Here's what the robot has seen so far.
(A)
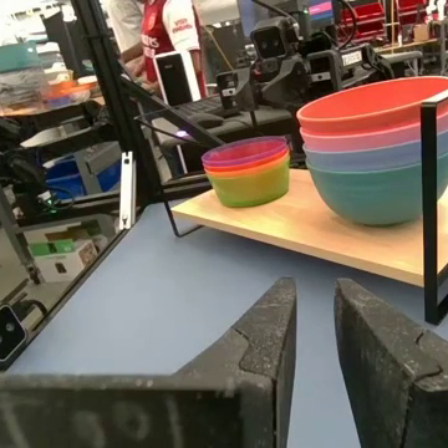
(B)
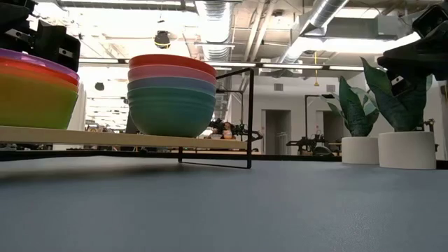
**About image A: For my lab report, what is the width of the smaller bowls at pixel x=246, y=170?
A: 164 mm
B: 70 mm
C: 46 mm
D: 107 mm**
D: 107 mm

